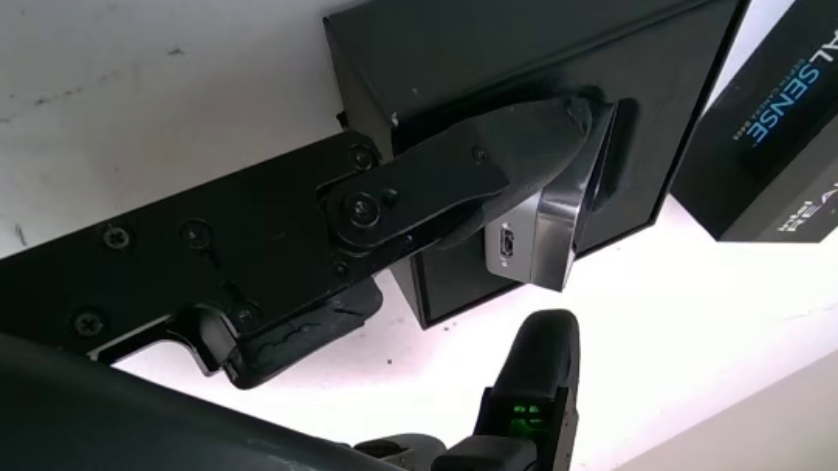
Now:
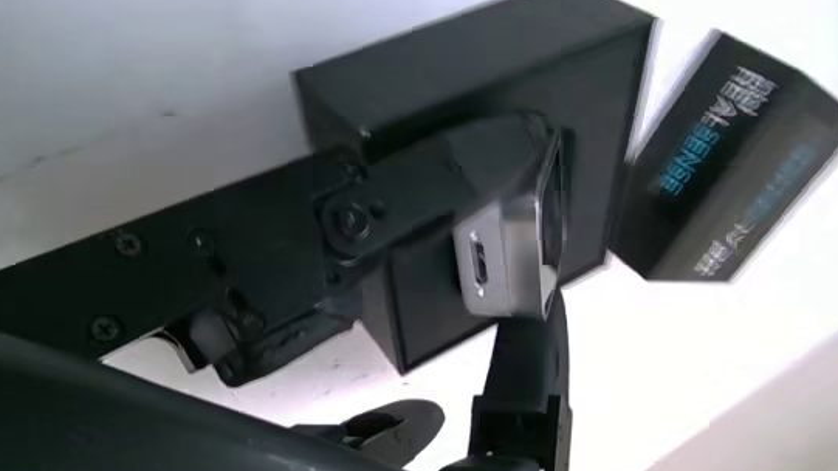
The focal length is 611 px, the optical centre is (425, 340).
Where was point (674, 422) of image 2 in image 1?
[744, 375]
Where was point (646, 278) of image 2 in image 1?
[716, 238]
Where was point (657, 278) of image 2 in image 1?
[730, 239]
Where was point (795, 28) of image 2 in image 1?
out of view
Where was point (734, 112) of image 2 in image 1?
out of view
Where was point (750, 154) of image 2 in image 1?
out of view
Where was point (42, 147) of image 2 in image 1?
[45, 89]
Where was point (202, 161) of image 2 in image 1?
[217, 103]
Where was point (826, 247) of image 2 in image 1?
out of view
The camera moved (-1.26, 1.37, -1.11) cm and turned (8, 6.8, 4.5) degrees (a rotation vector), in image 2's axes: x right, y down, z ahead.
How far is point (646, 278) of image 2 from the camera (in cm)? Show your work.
Match in image 1: (716, 238)
Lens distortion: small
With the camera's turn undone = (716, 238) rotated by (-8, -6.8, -4.5) degrees = (623, 309)
Disparity in y = 309 - 278 = 31 px
Pixels from centre = 309 - 340 = -31 px
Depth = (focal length * move down - pixels from centre * move ahead) / disparity = (611 * 1.37 - (-31) * (-1.11)) / 31 = (837.07 - 34.41) / 31 = 802.66 / 31 = 25.9 cm
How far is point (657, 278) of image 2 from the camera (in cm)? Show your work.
Match in image 1: (730, 239)
Lens distortion: small
With the camera's turn undone = (730, 239) rotated by (-8, -6.8, -4.5) degrees = (635, 309)
Disparity in y = 309 - 278 = 31 px
Pixels from centre = 309 - 340 = -31 px
Depth = (focal length * move down - pixels from centre * move ahead) / disparity = (611 * 1.37 - (-31) * (-1.11)) / 31 = (837.07 - 34.41) / 31 = 802.66 / 31 = 25.9 cm
